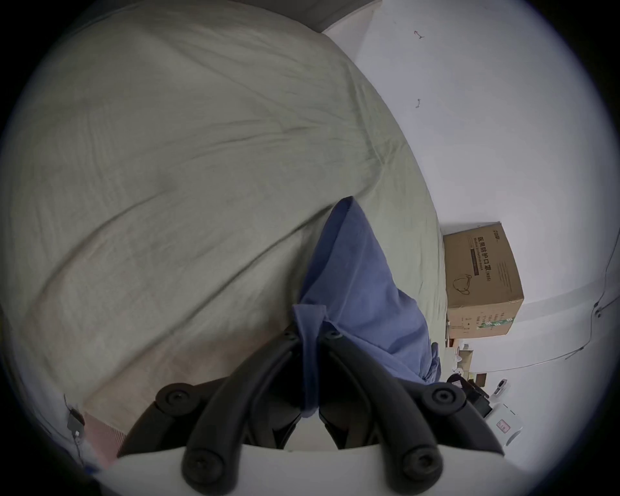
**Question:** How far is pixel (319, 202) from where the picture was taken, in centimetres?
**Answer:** 15.0 cm.

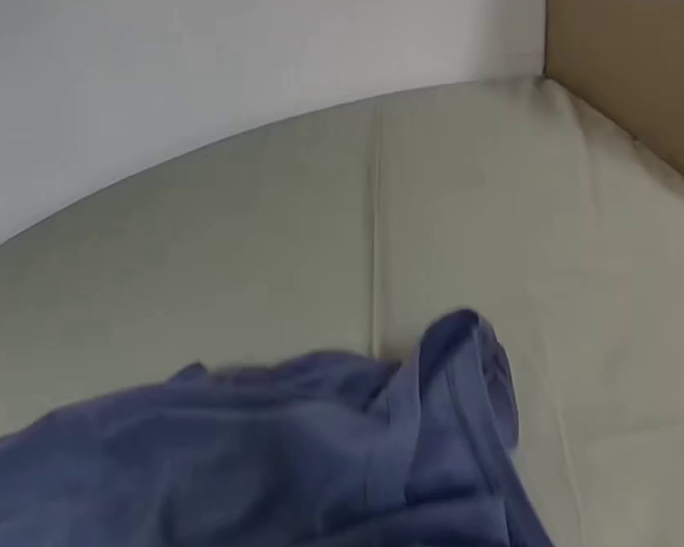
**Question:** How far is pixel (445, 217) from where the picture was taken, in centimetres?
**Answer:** 38.2 cm.

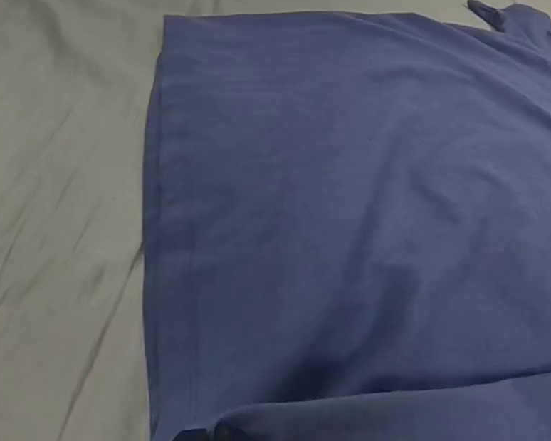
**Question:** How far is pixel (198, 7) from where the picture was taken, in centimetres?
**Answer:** 42.9 cm.

